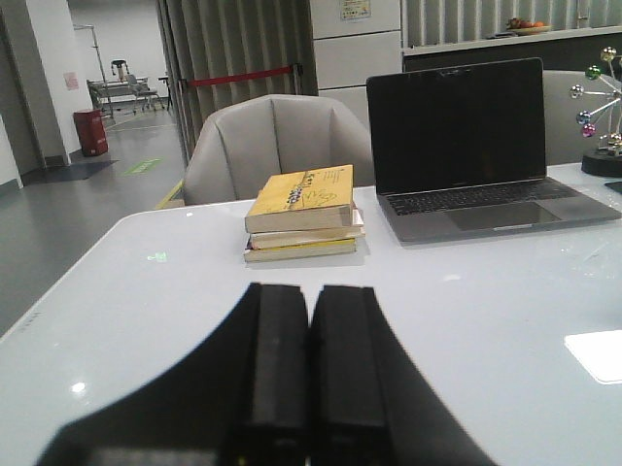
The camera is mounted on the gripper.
**Question:** Tell me the distance from the viewpoint to the spot at pixel column 514, row 84. [centimeters]
**Answer:** 81.2

**Question:** Which is farther out, the spot at pixel column 144, row 435 or the spot at pixel column 535, row 388?
**Answer:** spot at pixel column 535, row 388

**Question:** What's the 3D distance the spot at pixel column 190, row 358 to the spot at pixel column 507, row 188? [centimeters]
**Answer:** 79.5

**Question:** Can you tell how much farther the camera is from the spot at pixel column 608, row 214 than from the spot at pixel column 161, row 425? [centimeters]
**Answer:** 59.0

**Question:** The spot at pixel column 514, row 84 and the spot at pixel column 144, row 435: distance? [centimeters]
**Answer:** 86.9

**Question:** Give me the depth of the spot at pixel column 507, row 188. [centimeters]
**Answer:** 79.6

**Question:** If you measured straight from the spot at pixel column 161, row 425 to the spot at pixel column 535, row 388 with a ruler, what would you get? [centimeters]
**Answer:** 37.8

**Question:** Please tell me the depth of the spot at pixel column 190, row 358 as seen from the camera. [centimeters]
**Answer:** 8.4

